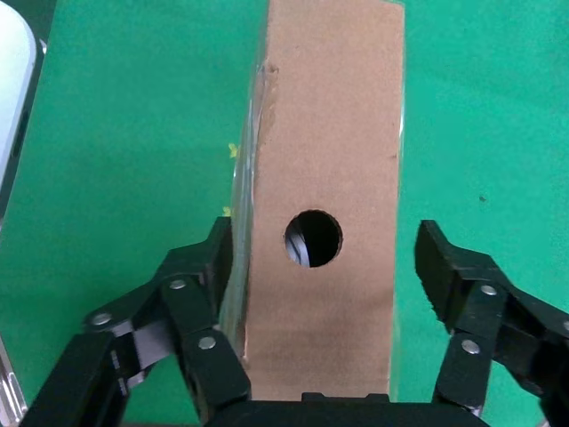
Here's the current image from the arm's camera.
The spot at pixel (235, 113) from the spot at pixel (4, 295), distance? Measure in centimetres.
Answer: Between the spot at pixel (235, 113) and the spot at pixel (4, 295), the distance is 24.5 centimeters.
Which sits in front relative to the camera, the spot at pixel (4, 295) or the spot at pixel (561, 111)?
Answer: From the camera's viewpoint, the closer of the spot at pixel (4, 295) and the spot at pixel (561, 111) is the spot at pixel (4, 295).
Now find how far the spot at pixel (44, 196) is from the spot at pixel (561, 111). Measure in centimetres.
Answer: A straight line from the spot at pixel (561, 111) to the spot at pixel (44, 196) would be 49.3 centimeters long.
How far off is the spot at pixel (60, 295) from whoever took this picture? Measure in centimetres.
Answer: The z-distance from the camera to the spot at pixel (60, 295) is 32.9 centimeters.
